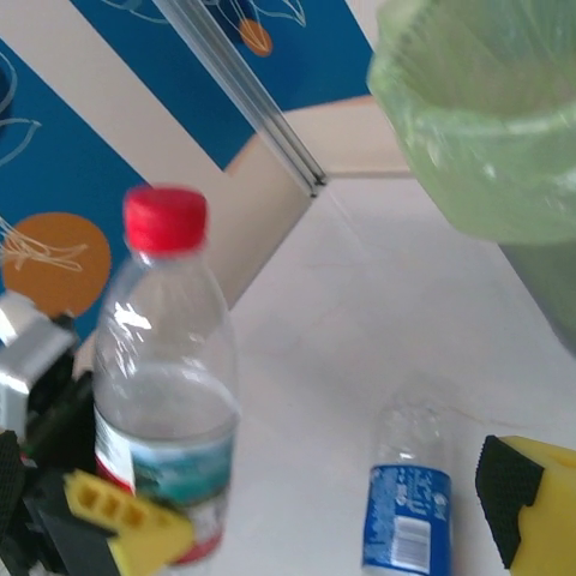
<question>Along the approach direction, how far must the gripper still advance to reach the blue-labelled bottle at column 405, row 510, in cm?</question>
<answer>approximately 16.8 centimetres</answer>
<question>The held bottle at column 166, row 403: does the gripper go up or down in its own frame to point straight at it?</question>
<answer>down</answer>
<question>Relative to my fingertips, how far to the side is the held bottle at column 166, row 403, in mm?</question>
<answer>left 35 millimetres</answer>
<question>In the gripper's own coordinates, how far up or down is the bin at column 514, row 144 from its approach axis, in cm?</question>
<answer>up 3.9 centimetres</answer>
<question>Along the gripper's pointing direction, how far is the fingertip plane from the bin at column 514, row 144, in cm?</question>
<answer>approximately 12.5 centimetres</answer>
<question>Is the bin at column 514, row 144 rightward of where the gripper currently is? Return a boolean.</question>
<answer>true</answer>
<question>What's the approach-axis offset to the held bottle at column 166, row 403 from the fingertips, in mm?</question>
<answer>approximately 90 millimetres</answer>
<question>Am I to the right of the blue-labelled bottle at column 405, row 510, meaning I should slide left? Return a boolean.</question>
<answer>false</answer>
